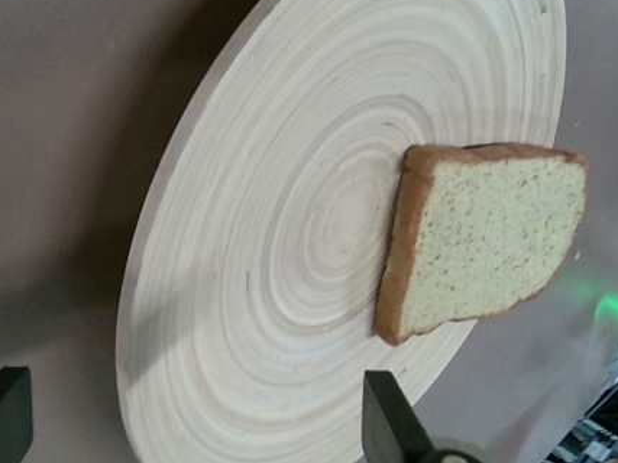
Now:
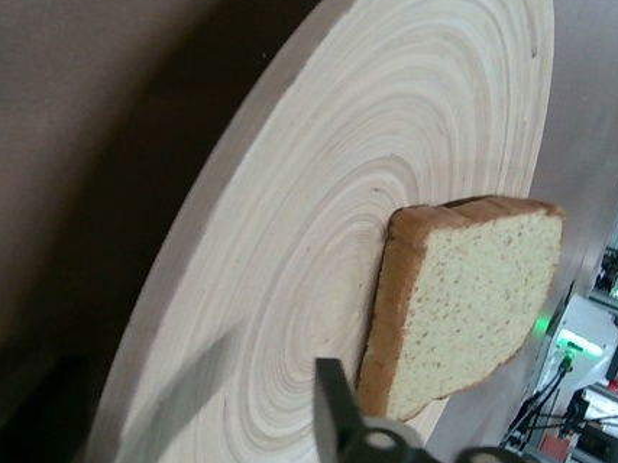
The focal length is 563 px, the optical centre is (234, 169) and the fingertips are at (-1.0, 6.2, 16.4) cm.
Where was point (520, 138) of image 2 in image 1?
[539, 90]
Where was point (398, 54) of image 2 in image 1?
[392, 4]
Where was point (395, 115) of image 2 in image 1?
[400, 58]
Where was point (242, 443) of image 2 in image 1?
[265, 317]
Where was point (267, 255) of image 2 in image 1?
[279, 159]
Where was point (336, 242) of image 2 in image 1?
[349, 163]
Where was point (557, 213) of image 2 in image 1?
[578, 161]
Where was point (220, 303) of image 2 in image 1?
[236, 187]
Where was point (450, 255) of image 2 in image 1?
[460, 187]
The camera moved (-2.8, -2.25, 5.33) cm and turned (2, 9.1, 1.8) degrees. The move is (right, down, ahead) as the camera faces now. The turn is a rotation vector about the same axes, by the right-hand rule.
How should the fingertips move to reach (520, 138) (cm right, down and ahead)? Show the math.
Same point in image 1: (539, 90)
Lens distortion: small
With the camera's turn undone = (539, 90) rotated by (-2, -9.1, -1.8) degrees = (429, 107)
Disparity in x = 429 - 520 = -91 px
Pixels from centre = 429 - 234 = 195 px
Depth = (focal length * move right - pixels from centre * move ahead) / disparity = (563 * (-2.8) - 195 * 5.33) / (-91) = (-1576.4 - 1039.35) / (-91) = -2615.75 / (-91) = 28.7 cm
Right of the camera = (x - centre x) * depth / focal length = (520 - 234) * 28.7 / 563 = 14.6 cm
Down from the camera = (y - centre y) * depth / focal length = (138 - 169) * 28.7 / 563 = -1.6 cm
From the fingertips = (right, down, depth) - fingertips = (14.6, -1.6, 28.7) - (-1.0, 6.2, 16.4) = (15.6, -7.8, 12.3) cm
If I closed now, would that point be between the fingertips? no
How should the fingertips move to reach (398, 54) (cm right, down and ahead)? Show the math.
Same point in image 1: (392, 4)
Lens distortion: small
With the camera's turn undone = (392, 4) rotated by (-2, -9.1, -1.8) degrees = (293, 26)
Disparity in x = 293 - 398 = -105 px
Pixels from centre = 293 - 234 = 59 px
Depth = (focal length * move right - pixels from centre * move ahead) / disparity = (563 * (-2.8) - 59 * 5.33) / (-105) = (-1576.4 - 314.47) / (-105) = -1890.87 / (-105) = 18.0 cm
Right of the camera = (x - centre x) * depth / focal length = (398 - 234) * 18.0 / 563 = 5.2 cm
Down from the camera = (y - centre y) * depth / focal length = (54 - 169) * 18.0 / 563 = -3.7 cm
From the fingertips = (right, down, depth) - fingertips = (5.2, -3.7, 18.0) - (-1.0, 6.2, 16.4) = (6.2, -9.9, 1.6) cm
If I closed now, would that point be between the fingertips? no
